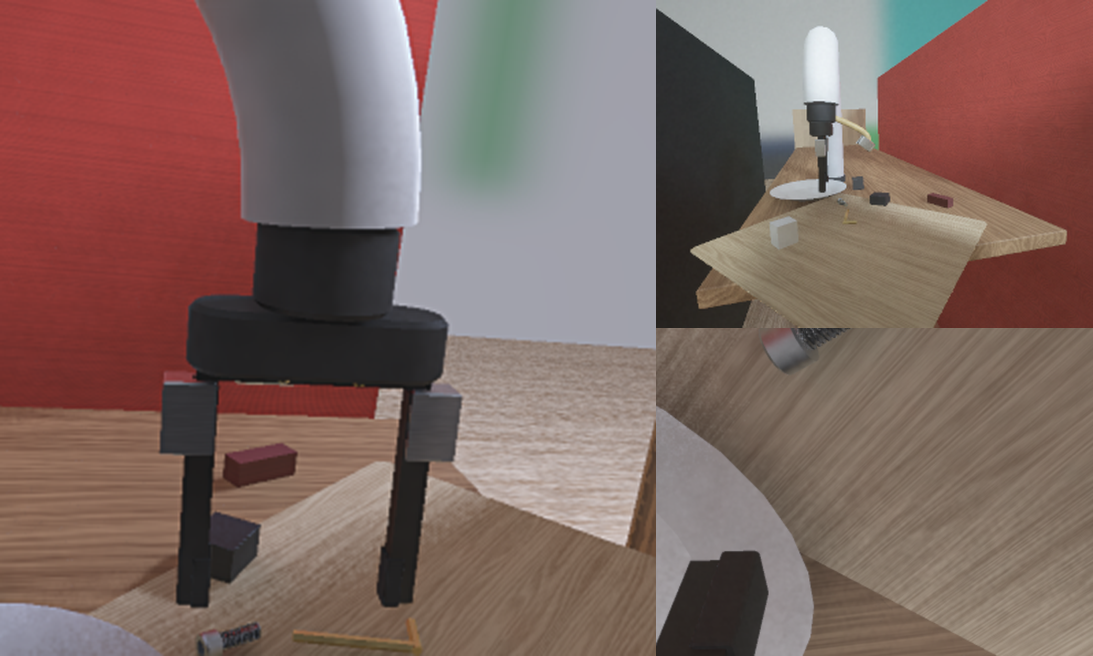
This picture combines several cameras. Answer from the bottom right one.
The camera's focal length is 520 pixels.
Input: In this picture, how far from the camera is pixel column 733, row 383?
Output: Pixel column 733, row 383 sits about 158 millimetres away.
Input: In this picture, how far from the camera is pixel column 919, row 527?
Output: Pixel column 919, row 527 sits about 198 millimetres away.
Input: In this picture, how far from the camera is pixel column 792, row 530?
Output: Pixel column 792, row 530 sits about 197 millimetres away.
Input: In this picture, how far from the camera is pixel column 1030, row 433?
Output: Pixel column 1030, row 433 sits about 172 millimetres away.
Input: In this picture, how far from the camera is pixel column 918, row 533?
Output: Pixel column 918, row 533 sits about 200 millimetres away.
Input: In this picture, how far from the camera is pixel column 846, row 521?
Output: Pixel column 846, row 521 sits about 195 millimetres away.
